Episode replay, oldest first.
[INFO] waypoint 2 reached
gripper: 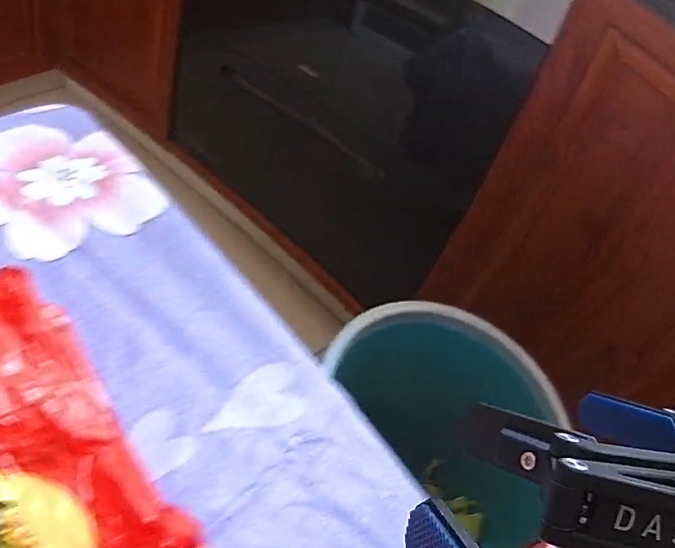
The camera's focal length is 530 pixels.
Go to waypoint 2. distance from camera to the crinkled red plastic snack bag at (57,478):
7.8 inches
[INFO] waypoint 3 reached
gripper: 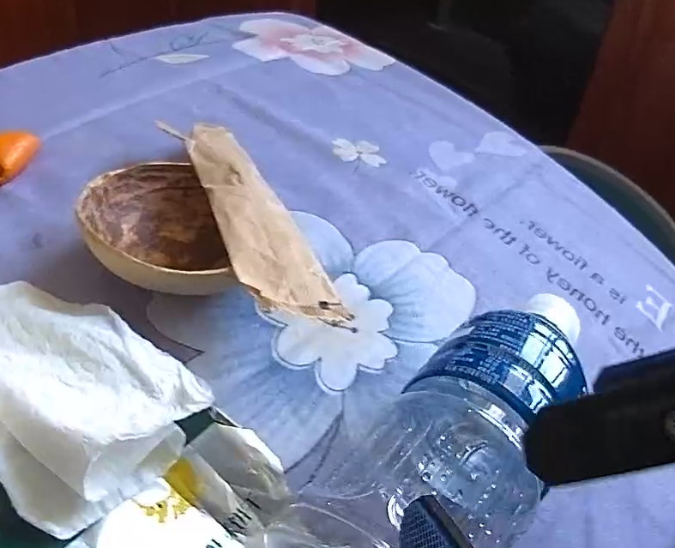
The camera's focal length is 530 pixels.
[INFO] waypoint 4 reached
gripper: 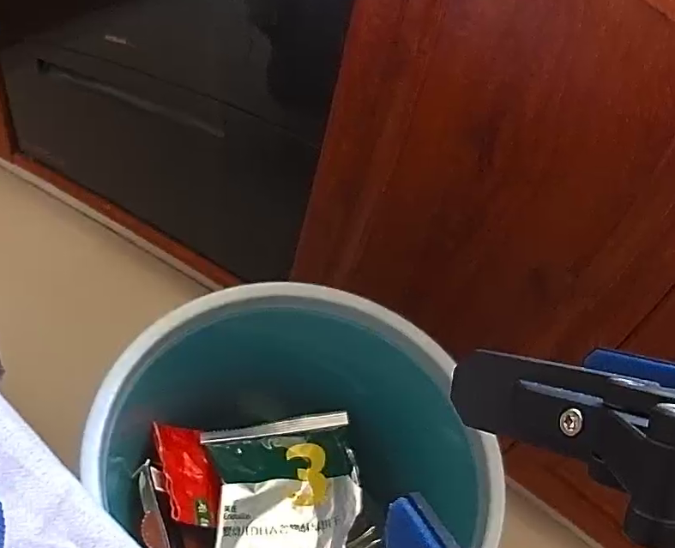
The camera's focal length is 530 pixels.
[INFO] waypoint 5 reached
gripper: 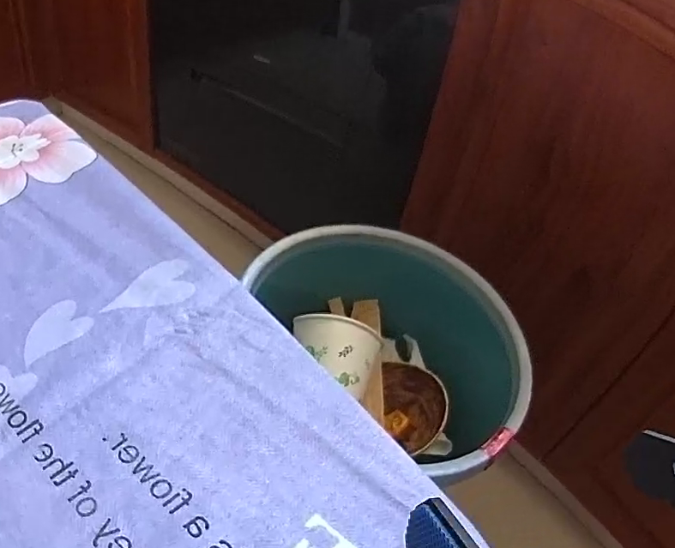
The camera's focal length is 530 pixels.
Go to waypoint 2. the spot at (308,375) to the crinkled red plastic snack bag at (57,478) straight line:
5.8 inches
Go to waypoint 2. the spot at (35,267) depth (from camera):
11.2 inches
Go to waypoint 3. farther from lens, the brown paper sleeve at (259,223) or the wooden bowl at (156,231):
the wooden bowl
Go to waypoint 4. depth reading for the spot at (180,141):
25.2 inches
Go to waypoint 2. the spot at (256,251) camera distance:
40.3 inches
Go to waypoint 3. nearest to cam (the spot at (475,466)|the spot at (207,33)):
the spot at (475,466)
